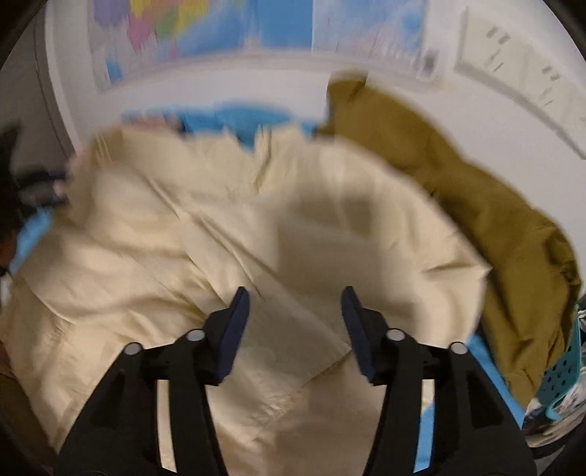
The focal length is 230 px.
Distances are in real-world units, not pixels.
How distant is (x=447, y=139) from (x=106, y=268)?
0.394 metres

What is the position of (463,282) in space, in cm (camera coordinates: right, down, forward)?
(11.5, 3.0, 11.9)

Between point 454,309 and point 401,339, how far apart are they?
0.083 m

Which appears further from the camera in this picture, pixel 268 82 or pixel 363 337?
pixel 268 82

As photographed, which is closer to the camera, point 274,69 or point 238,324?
point 238,324

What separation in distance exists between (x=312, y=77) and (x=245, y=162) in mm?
146

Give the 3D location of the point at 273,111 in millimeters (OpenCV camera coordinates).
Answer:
(-31, -194, 302)

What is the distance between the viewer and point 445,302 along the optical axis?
11.7cm

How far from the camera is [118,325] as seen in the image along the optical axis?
0.442ft

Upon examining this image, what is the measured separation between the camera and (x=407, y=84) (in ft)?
0.627

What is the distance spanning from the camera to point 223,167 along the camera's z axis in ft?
0.840

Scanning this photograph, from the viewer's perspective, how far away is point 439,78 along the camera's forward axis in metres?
0.164

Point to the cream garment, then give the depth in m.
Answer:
(256, 226), 0.168 m

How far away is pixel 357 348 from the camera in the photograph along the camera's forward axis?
0.263 feet

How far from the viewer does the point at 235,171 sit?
254mm

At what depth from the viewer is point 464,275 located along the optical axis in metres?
0.120

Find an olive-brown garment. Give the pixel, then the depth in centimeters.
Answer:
(475, 205), 14.6 centimeters

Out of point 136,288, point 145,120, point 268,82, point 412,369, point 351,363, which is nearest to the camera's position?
point 412,369

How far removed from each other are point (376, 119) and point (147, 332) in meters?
0.282

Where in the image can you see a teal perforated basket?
(564, 373)
